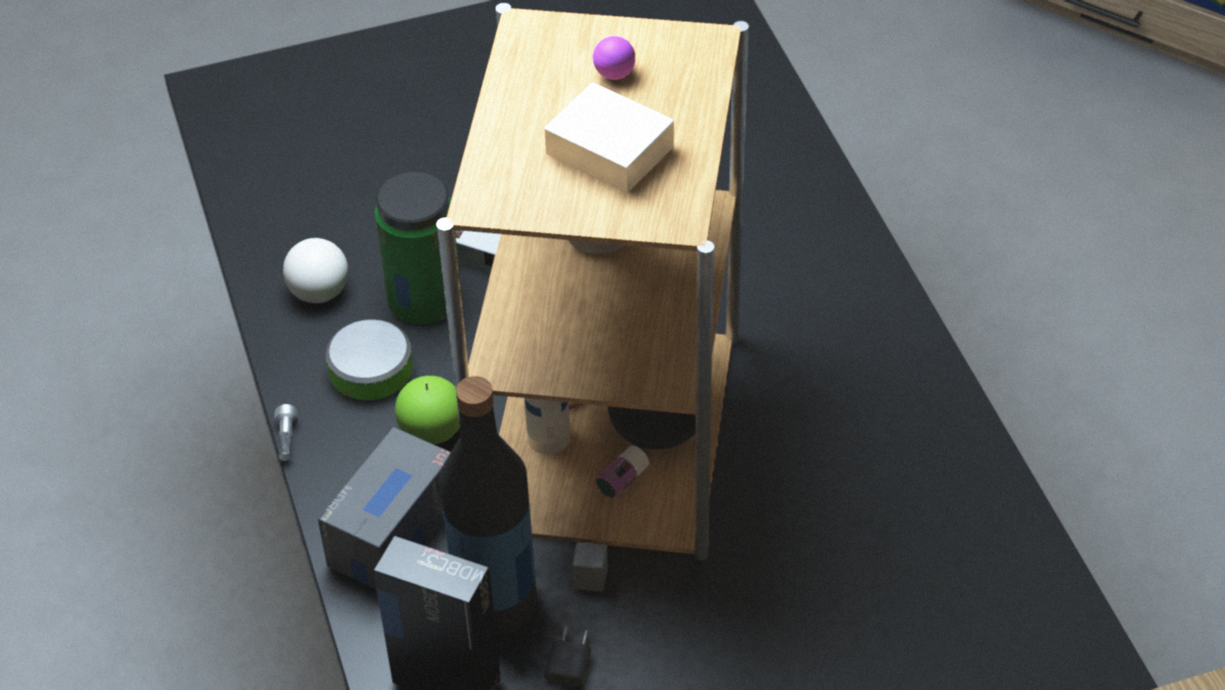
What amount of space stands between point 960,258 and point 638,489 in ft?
4.625

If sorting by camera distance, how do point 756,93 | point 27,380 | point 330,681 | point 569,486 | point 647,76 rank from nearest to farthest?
point 647,76, point 569,486, point 756,93, point 330,681, point 27,380

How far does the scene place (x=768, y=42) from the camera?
8.486 ft

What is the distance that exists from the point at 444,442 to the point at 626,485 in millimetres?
193

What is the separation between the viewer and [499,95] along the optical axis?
6.291 feet

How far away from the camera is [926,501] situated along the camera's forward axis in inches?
84.10

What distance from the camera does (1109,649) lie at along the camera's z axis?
2.020 meters

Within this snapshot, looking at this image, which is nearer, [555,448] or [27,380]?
[555,448]

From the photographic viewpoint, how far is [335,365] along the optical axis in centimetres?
222.1

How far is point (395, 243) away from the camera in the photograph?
221.3 centimetres

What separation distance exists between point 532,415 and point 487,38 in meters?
0.631

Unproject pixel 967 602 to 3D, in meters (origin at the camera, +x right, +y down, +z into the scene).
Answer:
(0.326, 0.237, 2.057)

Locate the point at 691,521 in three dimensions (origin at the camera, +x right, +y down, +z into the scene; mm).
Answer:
(75, 167, 2118)

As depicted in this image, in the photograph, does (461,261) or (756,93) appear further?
(756,93)

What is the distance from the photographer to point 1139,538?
3.069 metres

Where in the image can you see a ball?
[613,57]

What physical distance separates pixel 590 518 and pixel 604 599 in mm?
90

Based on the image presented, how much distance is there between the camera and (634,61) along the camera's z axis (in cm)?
191.4
